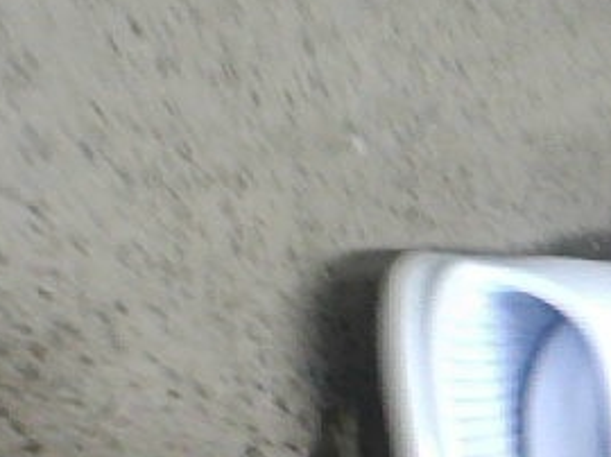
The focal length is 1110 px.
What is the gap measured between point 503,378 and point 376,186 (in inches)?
2.25

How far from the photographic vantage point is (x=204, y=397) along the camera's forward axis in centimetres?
21.9

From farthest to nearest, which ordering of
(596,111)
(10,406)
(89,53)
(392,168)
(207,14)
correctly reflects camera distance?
(596,111)
(392,168)
(207,14)
(89,53)
(10,406)

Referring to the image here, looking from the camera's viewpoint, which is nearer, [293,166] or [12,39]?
[12,39]

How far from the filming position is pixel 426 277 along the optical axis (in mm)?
233

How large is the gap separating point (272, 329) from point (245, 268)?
0.047 feet

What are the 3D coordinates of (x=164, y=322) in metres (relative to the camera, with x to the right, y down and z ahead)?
(-0.028, 0.018, 0.217)

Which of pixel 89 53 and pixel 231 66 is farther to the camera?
pixel 231 66

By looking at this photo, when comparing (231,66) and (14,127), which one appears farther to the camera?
(231,66)

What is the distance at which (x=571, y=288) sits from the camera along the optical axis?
240 millimetres

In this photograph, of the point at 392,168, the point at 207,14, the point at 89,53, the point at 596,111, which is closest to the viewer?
the point at 89,53

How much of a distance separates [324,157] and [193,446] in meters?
0.079

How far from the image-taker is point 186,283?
223 mm

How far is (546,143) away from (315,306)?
0.113 m

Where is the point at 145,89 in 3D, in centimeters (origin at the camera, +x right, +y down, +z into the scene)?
(-3.2, -2.8, 22.8)

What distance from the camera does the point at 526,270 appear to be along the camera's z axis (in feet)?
0.790

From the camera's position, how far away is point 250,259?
9.29 inches

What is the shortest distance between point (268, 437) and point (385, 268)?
57 mm

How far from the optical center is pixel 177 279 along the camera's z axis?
222 millimetres

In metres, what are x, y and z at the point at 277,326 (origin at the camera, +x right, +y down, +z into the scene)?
(-0.006, 0.021, 0.237)

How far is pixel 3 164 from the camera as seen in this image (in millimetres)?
202

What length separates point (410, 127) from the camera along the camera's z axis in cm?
28.4

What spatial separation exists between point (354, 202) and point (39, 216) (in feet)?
0.276
